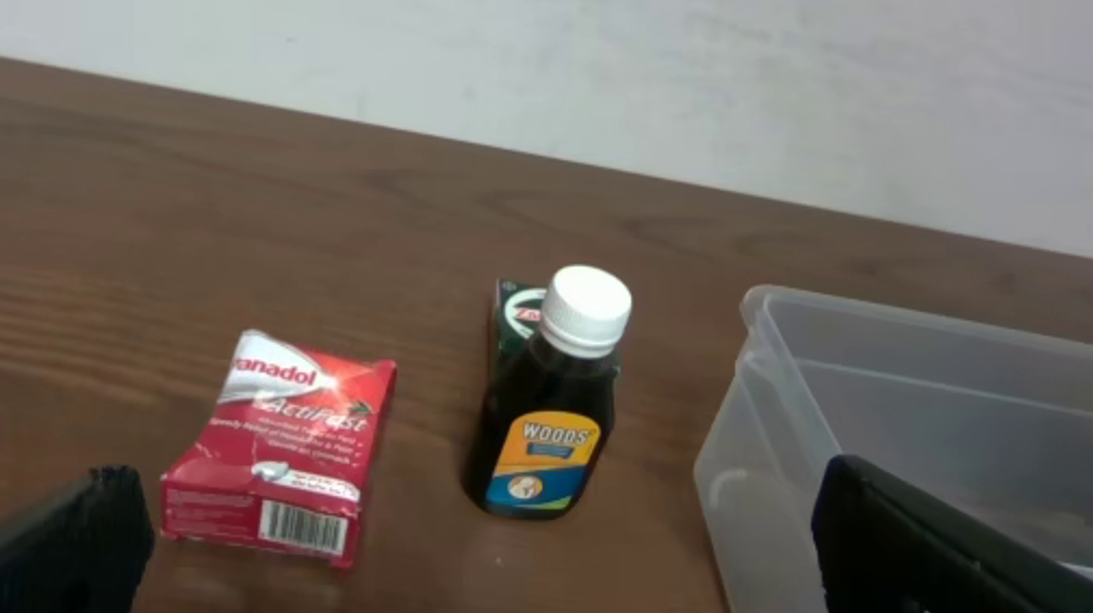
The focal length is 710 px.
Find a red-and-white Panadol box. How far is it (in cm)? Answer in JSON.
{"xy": [265, 484], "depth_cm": 24.6}
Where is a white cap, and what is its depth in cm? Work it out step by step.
Position in the image: (586, 304)
Endpoints: (570, 354), (599, 270)
Size in pixels = sqrt((599 - 570)**2 + (354 - 270)**2) = 89 px
True size ~ 3.2 cm
Distance from the camera = focal length * true size / size in pixels = 710 * 3.2 / 89 = 25.5 cm
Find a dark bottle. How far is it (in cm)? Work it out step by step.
Position in the image: (543, 432)
Endpoints: (500, 369), (611, 422)
Size in pixels = sqrt((611 - 500)**2 + (422 - 369)**2) = 123 px
True size ~ 4.7 cm
Distance from the camera = focal length * true size / size in pixels = 710 * 4.7 / 123 = 27.1 cm
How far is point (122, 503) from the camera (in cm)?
8.9
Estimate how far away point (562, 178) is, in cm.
58.8
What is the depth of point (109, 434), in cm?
29.1
